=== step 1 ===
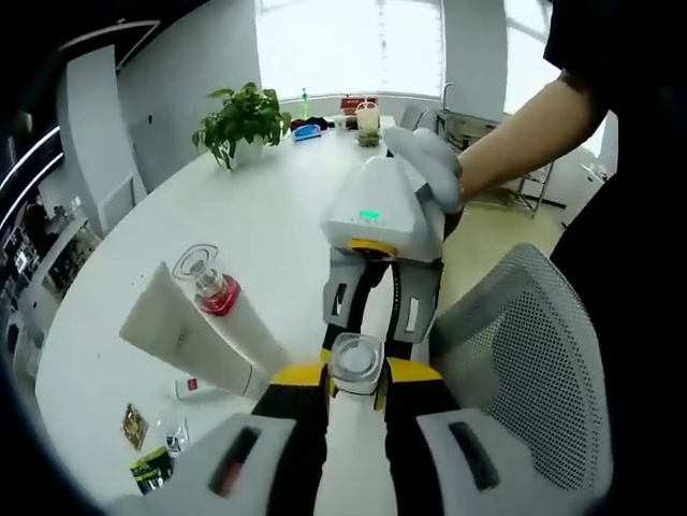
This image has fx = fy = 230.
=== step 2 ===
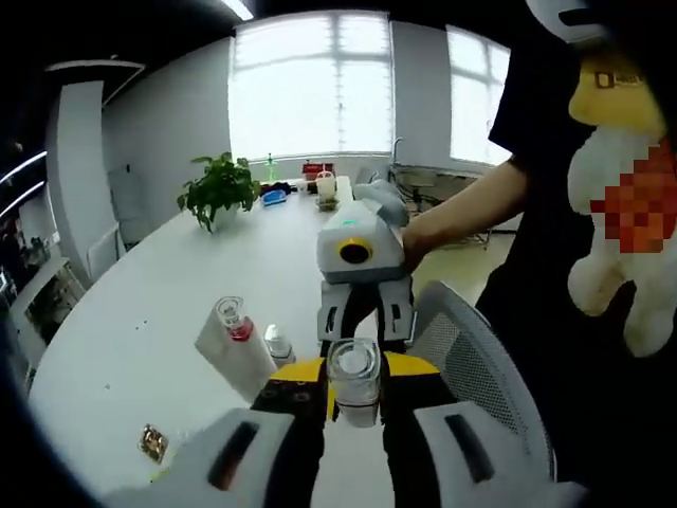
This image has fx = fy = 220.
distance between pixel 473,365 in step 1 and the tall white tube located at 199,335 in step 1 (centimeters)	28.0
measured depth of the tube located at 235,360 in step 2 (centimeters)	23.4
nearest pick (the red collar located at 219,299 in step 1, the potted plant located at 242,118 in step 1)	red collar
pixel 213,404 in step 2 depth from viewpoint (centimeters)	26.5
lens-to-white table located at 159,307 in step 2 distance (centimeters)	45.8
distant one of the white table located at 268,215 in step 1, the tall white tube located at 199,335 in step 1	white table
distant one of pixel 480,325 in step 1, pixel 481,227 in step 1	pixel 481,227 in step 1
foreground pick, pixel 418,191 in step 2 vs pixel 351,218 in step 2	pixel 351,218 in step 2
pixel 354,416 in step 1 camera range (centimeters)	20.2
